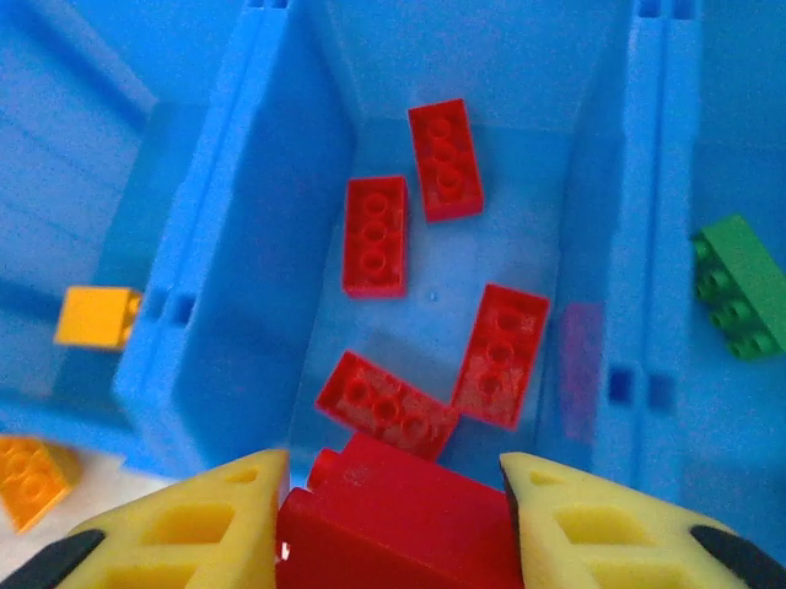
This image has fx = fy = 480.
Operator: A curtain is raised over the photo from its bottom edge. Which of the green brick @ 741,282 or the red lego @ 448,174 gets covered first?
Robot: the green brick
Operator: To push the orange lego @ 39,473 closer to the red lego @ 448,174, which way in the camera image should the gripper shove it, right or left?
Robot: right
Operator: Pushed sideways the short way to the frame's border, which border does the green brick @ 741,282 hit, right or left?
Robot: right
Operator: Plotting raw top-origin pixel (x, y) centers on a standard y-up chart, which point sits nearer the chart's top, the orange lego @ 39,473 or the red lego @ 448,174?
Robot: the orange lego
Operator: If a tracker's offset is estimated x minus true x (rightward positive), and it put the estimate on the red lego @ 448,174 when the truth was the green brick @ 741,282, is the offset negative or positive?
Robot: negative
